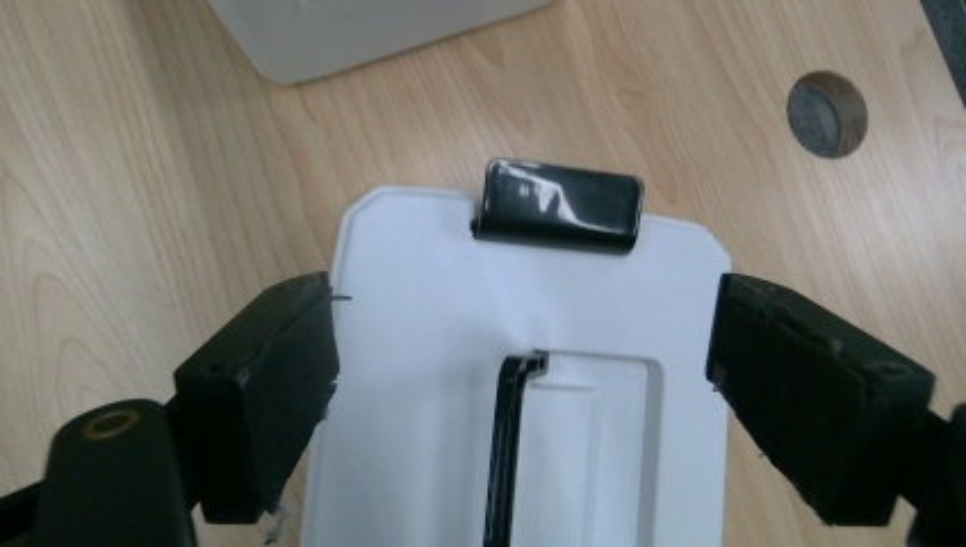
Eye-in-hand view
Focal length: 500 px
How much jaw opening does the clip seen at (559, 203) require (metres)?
0.031 metres
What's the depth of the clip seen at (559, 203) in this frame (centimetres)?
19.9 centimetres
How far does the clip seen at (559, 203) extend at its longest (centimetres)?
6.4 centimetres
